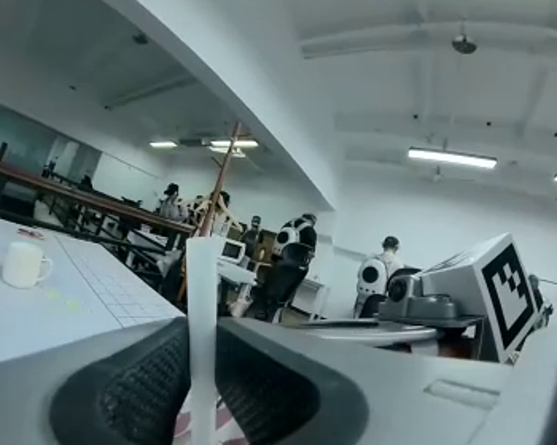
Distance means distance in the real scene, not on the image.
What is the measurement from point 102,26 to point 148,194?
9.759 feet

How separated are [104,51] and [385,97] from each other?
10.985 feet

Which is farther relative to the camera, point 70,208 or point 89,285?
point 70,208

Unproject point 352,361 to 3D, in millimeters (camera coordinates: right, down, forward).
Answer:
(27, 46, 78)

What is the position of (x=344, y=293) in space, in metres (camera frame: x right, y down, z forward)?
(0.950, 0.986, 3.472)

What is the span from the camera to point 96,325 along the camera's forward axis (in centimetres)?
42.7

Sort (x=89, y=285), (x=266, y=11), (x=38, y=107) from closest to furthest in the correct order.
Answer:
(x=89, y=285) → (x=266, y=11) → (x=38, y=107)

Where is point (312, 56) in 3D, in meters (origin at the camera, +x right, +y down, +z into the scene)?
(0.394, -1.489, 1.988)

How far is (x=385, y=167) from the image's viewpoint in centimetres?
368.4

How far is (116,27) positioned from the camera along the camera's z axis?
5.501 feet

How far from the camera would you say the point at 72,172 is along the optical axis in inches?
115.27

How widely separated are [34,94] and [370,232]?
5.312 m

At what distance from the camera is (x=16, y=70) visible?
160.8 cm

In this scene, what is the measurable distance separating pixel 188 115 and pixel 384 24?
2.841m

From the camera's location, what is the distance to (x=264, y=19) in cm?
154.1

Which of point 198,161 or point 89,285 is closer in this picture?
point 89,285

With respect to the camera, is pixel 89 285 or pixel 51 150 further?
pixel 51 150

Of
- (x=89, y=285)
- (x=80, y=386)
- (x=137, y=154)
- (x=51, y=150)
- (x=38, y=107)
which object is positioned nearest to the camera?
(x=80, y=386)

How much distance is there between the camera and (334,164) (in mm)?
3307

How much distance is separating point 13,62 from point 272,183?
443.6 cm

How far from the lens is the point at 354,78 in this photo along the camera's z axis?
2.298 meters

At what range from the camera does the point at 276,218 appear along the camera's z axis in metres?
3.859

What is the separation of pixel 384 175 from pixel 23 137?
217.84 inches
